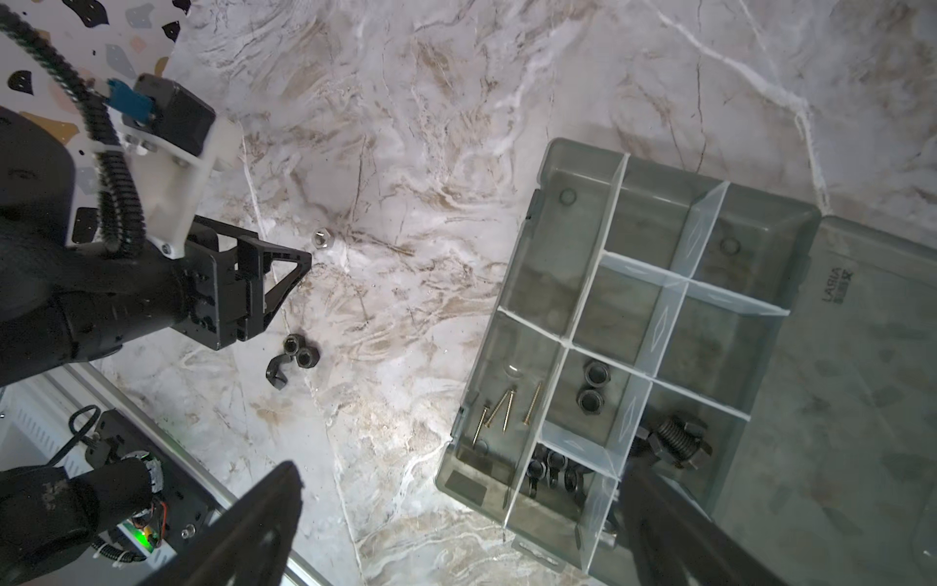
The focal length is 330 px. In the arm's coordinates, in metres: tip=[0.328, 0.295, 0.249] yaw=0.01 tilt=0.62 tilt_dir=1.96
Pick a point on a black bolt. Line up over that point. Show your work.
Black bolt: at (674, 440)
Going straight down, the gripper lands at: (520, 372)
Gap right in the picture ~ 0.121 m
Gap up in the picture ~ -0.043 m
Picture right, in the arm's axes = (cos(yaw), sin(yaw)) = (cos(0.01), sin(0.01)) = (1.000, 0.010)
Picture up, in the arm's axes = (-sin(yaw), cos(yaw)) = (-0.010, 1.000)
Move = gap right * picture right + gap up * picture up = 0.121 * (1.000, 0.010) + (-0.043) * (-0.010, 1.000) = (0.121, -0.042) m
Target = tip + move = (0.328, 0.295) + (0.121, -0.042) = (0.449, 0.253) m
Length of the move = sqrt(0.121**2 + (-0.042)**2) = 0.128 m
Lined up to begin with (within 0.02 m)? 0.128 >= 0.02, so no
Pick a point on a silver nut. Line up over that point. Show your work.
Silver nut: at (320, 238)
Going straight down, the gripper lands at: (520, 372)
Gap right in the picture ~ -0.220 m
Gap up in the picture ~ 0.137 m
Picture right, in the arm's axes = (cos(yaw), sin(yaw)) = (cos(0.01), sin(0.01)) = (1.000, 0.010)
Picture up, in the arm's axes = (-sin(yaw), cos(yaw)) = (-0.010, 1.000)
Move = gap right * picture right + gap up * picture up = -0.220 * (1.000, 0.010) + 0.137 * (-0.010, 1.000) = (-0.221, 0.135) m
Target = tip + move = (0.328, 0.295) + (-0.221, 0.135) = (0.107, 0.430) m
Length of the move = sqrt((-0.221)**2 + 0.135**2) = 0.259 m
Lined up to begin with (within 0.02 m)? 0.259 >= 0.02, so no
